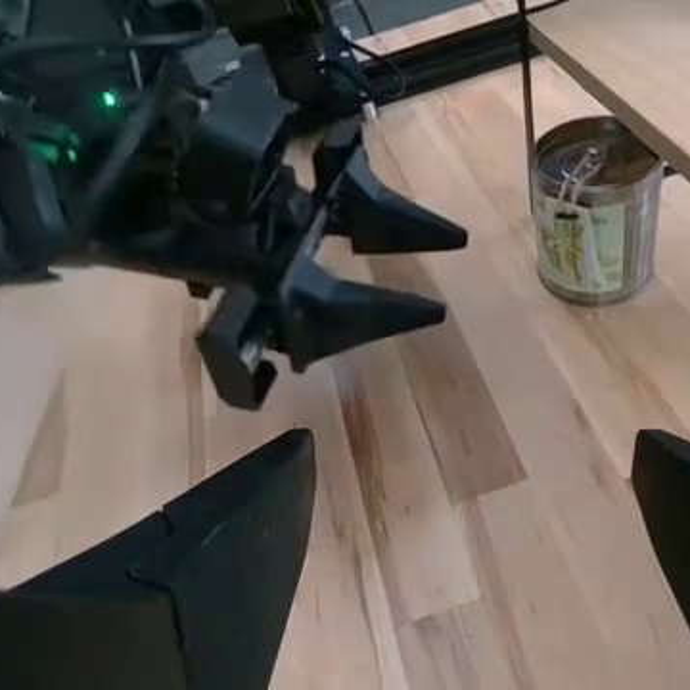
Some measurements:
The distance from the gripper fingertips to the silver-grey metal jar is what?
Approx. 28 cm.
